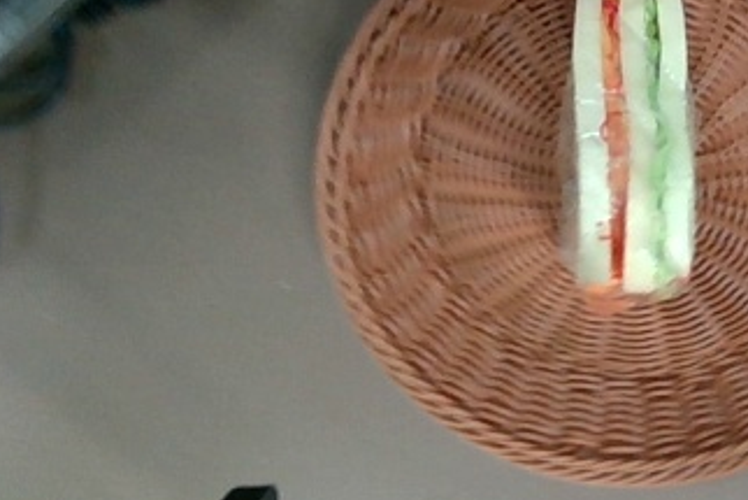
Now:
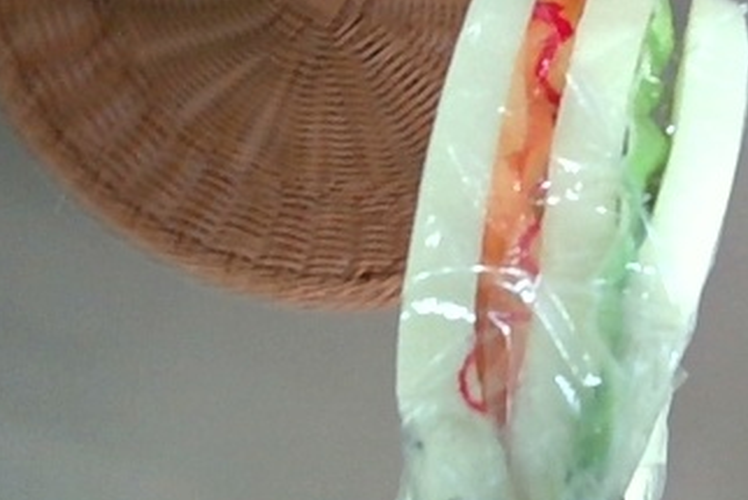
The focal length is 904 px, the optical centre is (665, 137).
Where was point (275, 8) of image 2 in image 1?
hidden
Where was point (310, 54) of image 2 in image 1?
hidden
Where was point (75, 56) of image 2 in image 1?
[392, 176]
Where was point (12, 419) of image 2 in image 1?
[135, 464]
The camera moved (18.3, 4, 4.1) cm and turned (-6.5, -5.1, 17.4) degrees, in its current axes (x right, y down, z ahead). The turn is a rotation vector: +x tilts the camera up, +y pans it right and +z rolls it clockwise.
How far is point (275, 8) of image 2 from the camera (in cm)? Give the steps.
Same point in image 1: hidden, so can't triangulate
Estimated depth: about 42.5 cm
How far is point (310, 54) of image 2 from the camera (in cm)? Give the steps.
Same point in image 1: hidden, so can't triangulate
Estimated depth: about 43.3 cm
